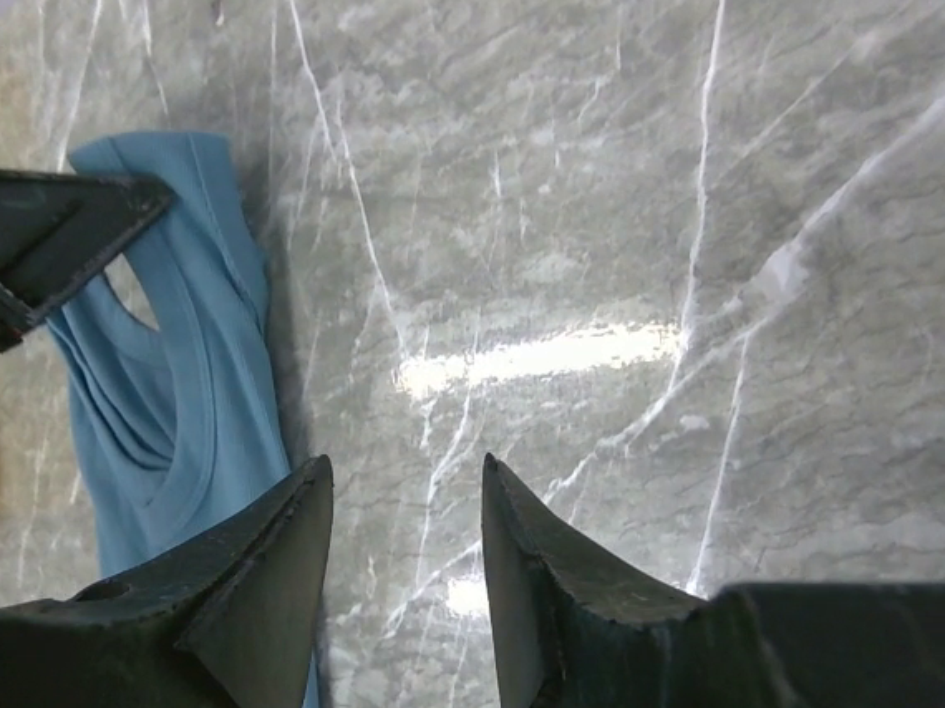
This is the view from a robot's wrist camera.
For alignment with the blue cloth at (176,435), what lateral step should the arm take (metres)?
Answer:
left by 0.123 meters
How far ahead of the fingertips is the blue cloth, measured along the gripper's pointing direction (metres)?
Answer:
roughly 0.115 meters
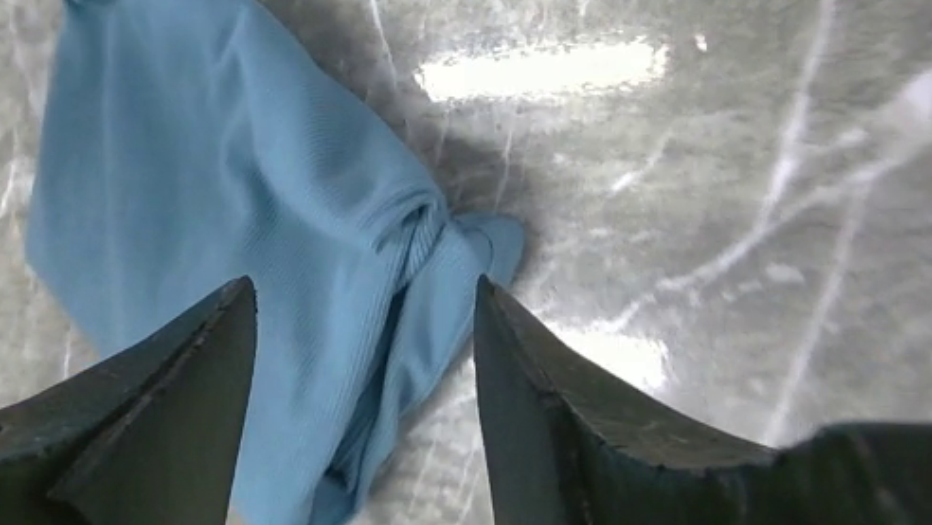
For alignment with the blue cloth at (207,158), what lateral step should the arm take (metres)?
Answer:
left by 0.061 meters
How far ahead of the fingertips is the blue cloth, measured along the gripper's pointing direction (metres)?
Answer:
roughly 0.104 meters
